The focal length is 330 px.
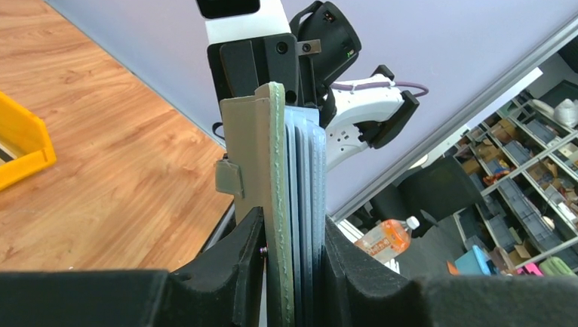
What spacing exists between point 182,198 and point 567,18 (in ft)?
2.906

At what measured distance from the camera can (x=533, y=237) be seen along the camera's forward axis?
379.6cm

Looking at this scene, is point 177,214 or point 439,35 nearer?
point 177,214

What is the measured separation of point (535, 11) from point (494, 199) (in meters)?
4.796

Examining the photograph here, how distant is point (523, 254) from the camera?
150.10 inches

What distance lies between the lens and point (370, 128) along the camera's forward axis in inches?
22.12

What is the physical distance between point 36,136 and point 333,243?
553 mm

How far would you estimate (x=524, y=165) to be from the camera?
14.705 ft

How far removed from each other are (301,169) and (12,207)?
52.9 cm

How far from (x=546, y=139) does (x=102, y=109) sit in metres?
5.734

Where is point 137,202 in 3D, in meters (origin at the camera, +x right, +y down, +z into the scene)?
(-0.275, 0.070, 0.593)

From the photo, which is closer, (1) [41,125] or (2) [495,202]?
(1) [41,125]

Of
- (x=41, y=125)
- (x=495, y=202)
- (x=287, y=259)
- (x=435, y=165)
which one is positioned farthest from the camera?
(x=495, y=202)

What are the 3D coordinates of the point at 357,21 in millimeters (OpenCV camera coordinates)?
(157, -325, 752)

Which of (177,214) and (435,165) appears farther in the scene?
(435,165)

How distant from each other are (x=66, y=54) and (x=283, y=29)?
2.336 feet

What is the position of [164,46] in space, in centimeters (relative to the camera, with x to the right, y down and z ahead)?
(-33.1, -31.0, 87.5)

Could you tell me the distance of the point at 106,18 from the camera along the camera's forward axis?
870 mm

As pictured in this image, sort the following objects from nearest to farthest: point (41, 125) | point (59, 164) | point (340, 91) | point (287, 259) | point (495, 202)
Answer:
point (287, 259)
point (340, 91)
point (41, 125)
point (59, 164)
point (495, 202)

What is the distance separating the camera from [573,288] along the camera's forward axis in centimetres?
3.2

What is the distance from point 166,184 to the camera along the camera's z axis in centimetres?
66.6

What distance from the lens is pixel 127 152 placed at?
0.658 metres

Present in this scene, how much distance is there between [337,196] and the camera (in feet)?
3.180
